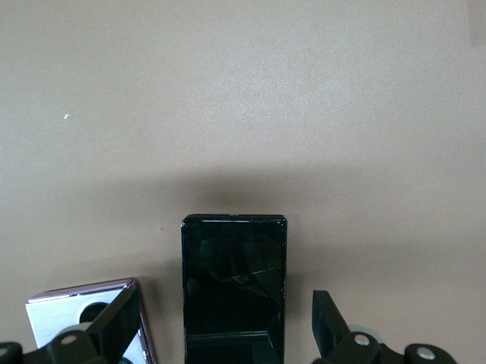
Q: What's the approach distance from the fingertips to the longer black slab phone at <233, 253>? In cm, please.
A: Approx. 3.3 cm
